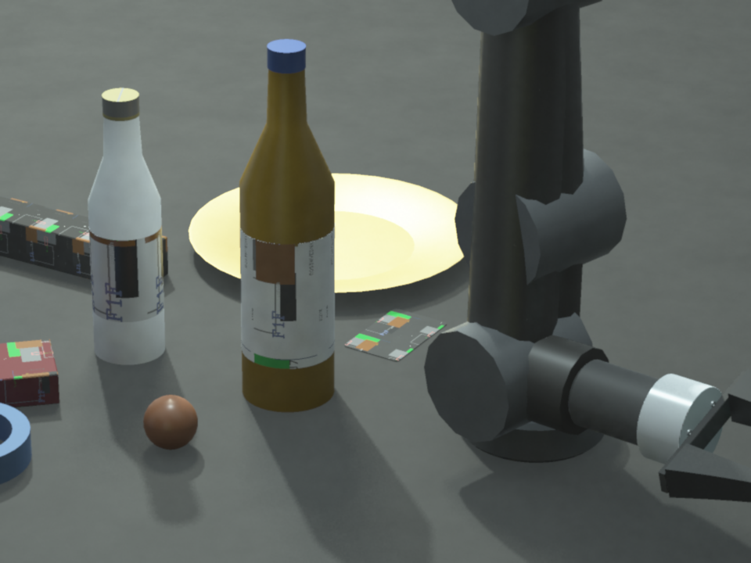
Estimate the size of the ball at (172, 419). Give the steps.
Physical size ≈ 4.2 cm
Edge pixels: (151, 441), (189, 403)
Size in pixels = √((189 - 151)² + (441 - 403)²) = 54 px
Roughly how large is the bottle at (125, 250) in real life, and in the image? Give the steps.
Physical size ≈ 23.6 cm
Edge pixels: (120, 88), (129, 364)
Size in pixels = √((129 - 120)² + (364 - 88)²) = 276 px
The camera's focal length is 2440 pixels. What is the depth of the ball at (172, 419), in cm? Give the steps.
Distance = focal length × physical size / size in pixels = 2440 × 4.2 / 54 = 189.8 cm
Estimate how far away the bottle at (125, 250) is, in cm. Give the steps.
Distance = focal length × physical size / size in pixels = 2440 × 23.6 / 276 = 208.6 cm
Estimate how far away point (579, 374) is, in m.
1.833
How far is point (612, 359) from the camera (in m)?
2.070
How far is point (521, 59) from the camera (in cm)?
179.2
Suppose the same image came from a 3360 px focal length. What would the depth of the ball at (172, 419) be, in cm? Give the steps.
Distance = focal length × physical size / size in pixels = 3360 × 4.2 / 54 = 261.3 cm
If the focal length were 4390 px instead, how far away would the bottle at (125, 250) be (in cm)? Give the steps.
Distance = focal length × physical size / size in pixels = 4390 × 23.6 / 276 = 375.4 cm
